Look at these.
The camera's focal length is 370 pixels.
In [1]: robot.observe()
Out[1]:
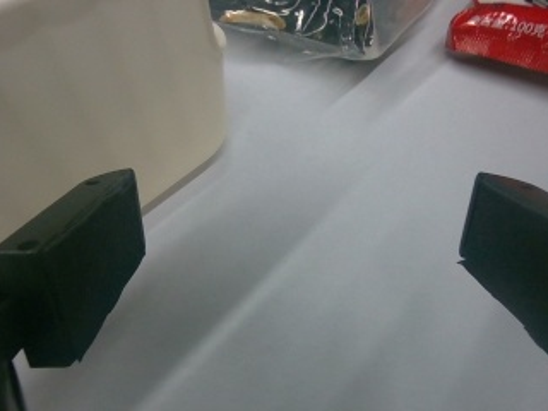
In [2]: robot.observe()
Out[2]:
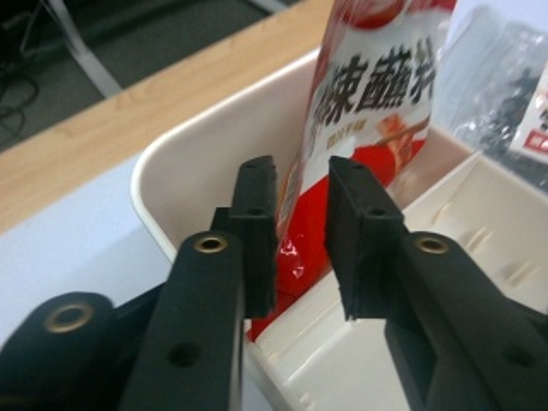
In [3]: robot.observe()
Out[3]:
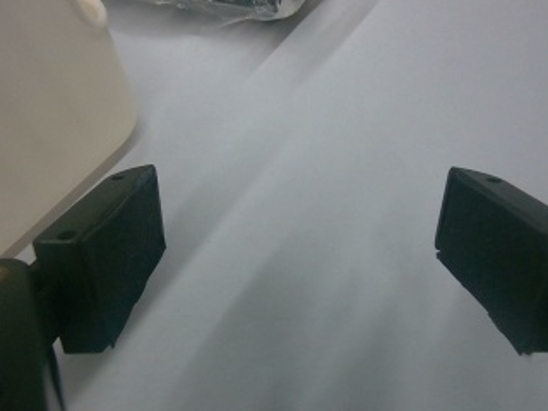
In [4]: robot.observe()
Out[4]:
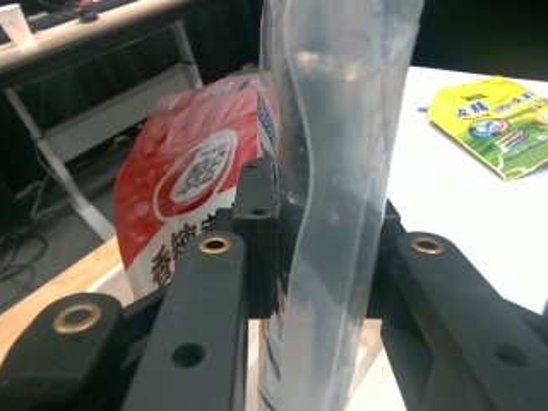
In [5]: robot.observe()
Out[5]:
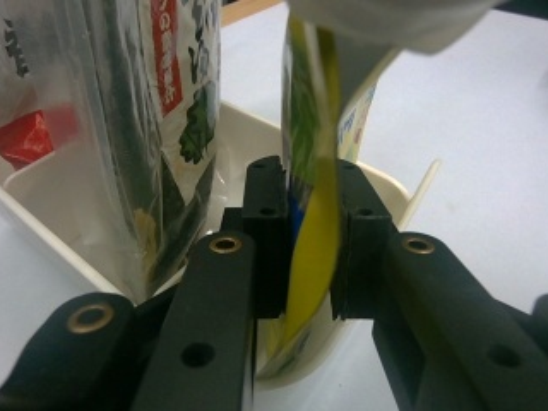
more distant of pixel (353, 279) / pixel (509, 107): pixel (509, 107)
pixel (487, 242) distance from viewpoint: 23.6 centimetres
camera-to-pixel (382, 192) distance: 18.1 centimetres
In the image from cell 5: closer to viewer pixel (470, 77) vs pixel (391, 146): pixel (391, 146)
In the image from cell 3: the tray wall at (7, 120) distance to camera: 11.1 centimetres
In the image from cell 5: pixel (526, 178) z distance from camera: 27.8 centimetres
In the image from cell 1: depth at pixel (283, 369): 11.8 centimetres
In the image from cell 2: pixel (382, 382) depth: 16.7 centimetres
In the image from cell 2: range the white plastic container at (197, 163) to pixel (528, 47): 26.8 centimetres
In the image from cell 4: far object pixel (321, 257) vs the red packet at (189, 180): the red packet at (189, 180)
